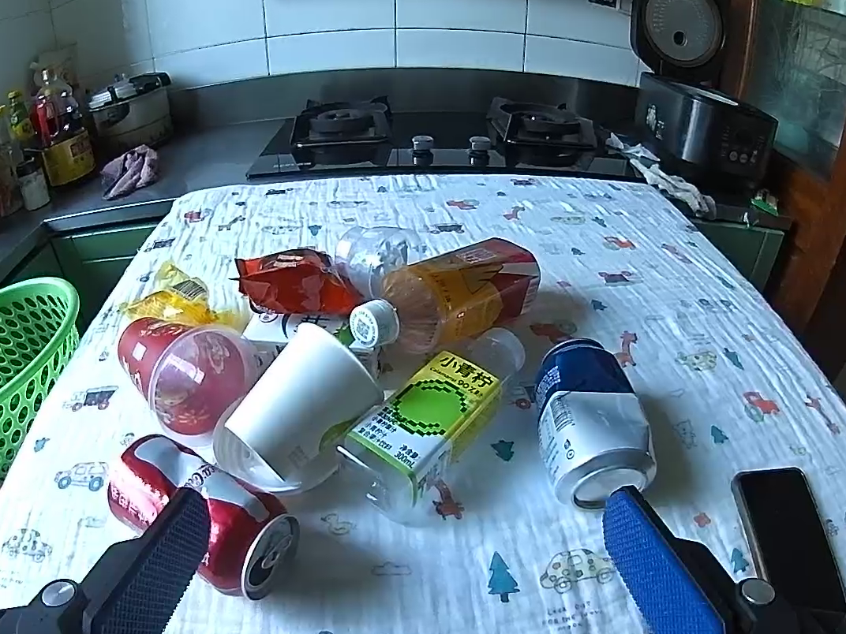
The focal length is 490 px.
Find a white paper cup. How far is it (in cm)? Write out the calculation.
Position in the image: (301, 408)
Edges: (261, 463), (350, 351)
Size in the image = √((350 − 261)² + (463 − 351)²) = 143 px
True size ≈ 8.5 cm
Distance from the camera = focal length × true size / size in the image = 490 × 8.5 / 143 = 29.1 cm
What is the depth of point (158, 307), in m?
0.392
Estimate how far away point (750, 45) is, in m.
0.782
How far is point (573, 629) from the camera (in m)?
0.228
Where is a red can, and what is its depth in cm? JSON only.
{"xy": [252, 546], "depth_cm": 21.8}
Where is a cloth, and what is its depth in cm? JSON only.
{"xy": [129, 173], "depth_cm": 80.4}
